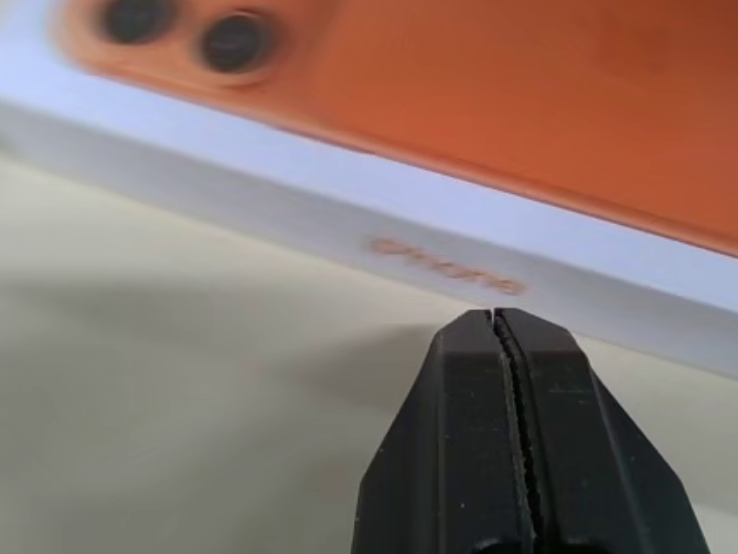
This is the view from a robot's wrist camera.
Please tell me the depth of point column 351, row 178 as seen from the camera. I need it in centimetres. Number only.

10.2

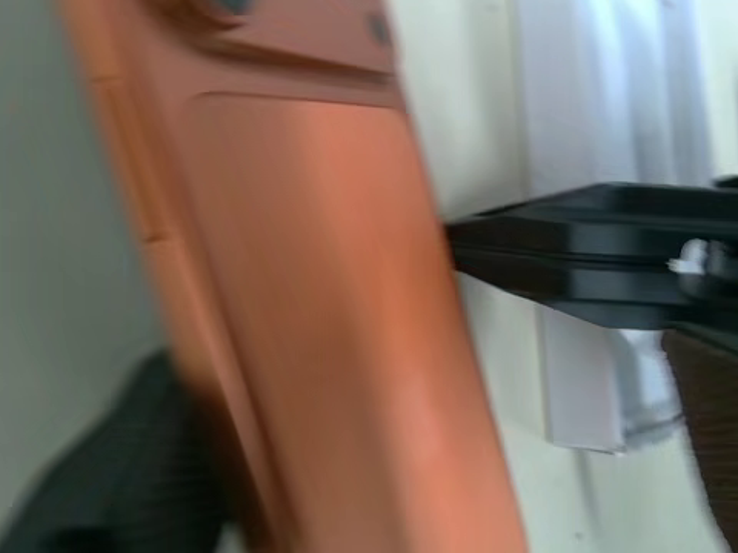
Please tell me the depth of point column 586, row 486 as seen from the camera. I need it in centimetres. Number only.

18.9

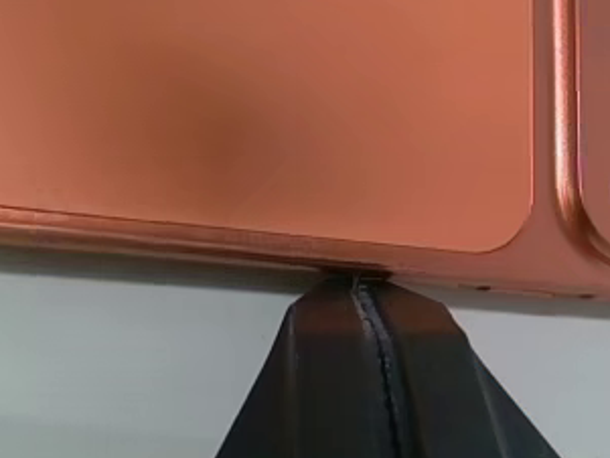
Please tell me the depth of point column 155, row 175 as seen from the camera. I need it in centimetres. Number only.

8.4

